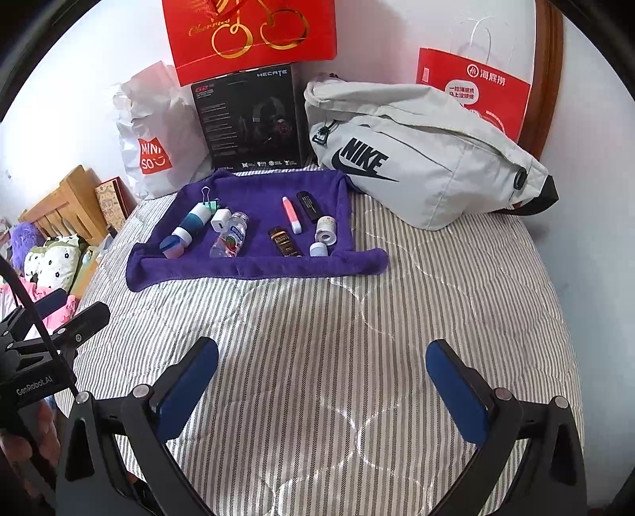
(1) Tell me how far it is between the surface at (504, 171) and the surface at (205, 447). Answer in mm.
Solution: 501
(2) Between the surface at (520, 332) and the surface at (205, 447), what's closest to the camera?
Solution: surface at (205, 447)
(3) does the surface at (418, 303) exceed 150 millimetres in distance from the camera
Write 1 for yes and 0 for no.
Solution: 1
